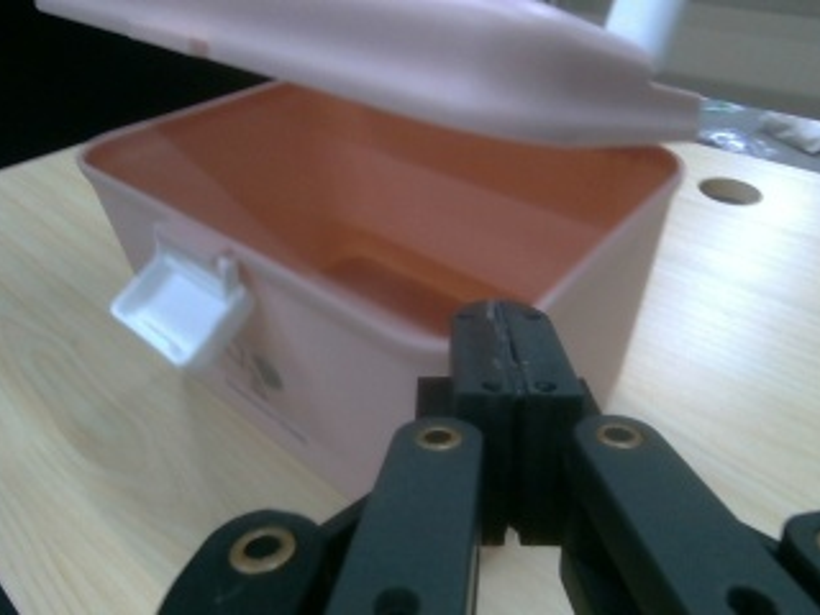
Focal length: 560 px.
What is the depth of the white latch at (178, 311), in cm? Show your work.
Real span: about 3.6 cm
Opposite edges: (154, 347), (216, 256)
Apparent span = sqrt((216 - 154)^2 + (347 - 256)^2) = 110 px
Distance = focal length * real span / apparent span = 560 * 3.6 / 110 = 18.3 cm
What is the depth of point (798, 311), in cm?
34.3
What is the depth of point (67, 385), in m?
0.301
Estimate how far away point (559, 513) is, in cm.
8.0
